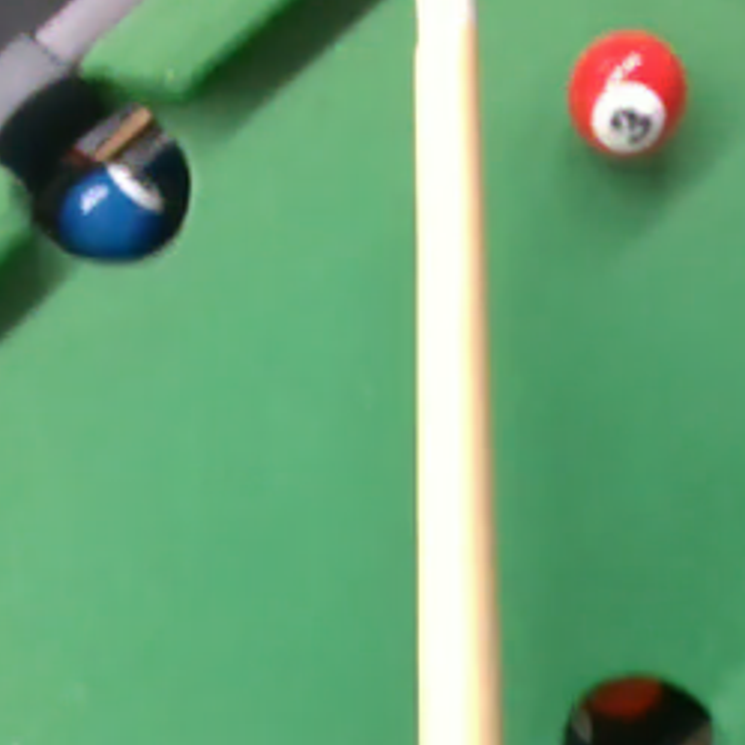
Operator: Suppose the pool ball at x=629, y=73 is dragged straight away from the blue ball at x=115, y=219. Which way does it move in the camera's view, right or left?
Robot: right
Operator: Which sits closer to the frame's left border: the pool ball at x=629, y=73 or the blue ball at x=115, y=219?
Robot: the blue ball
